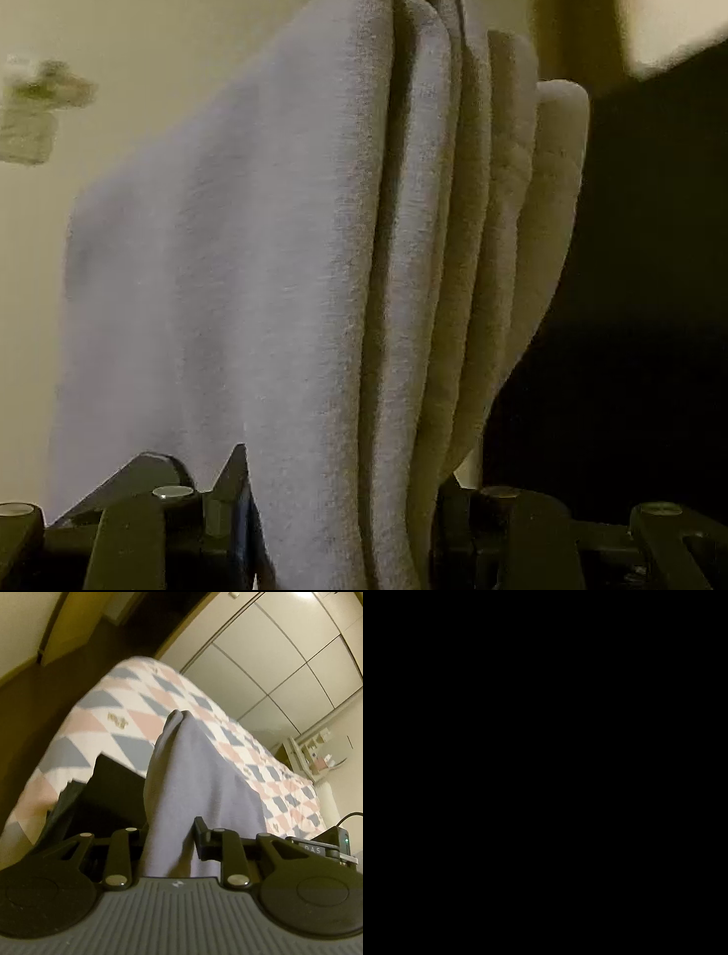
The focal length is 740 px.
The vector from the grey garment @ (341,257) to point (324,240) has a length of 4 mm.
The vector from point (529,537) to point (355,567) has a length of 22 mm.
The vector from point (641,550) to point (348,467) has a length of 39 mm.
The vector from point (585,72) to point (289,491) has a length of 1391 mm.
